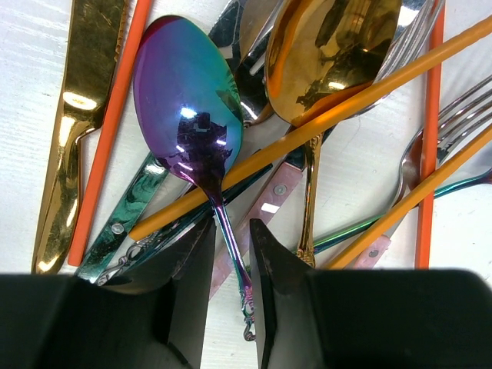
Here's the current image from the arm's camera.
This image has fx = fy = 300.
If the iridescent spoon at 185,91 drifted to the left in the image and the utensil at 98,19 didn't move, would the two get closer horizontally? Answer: yes
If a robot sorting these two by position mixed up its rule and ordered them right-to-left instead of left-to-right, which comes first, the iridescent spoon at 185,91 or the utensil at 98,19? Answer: the iridescent spoon
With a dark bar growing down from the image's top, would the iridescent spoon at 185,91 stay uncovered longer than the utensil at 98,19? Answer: yes
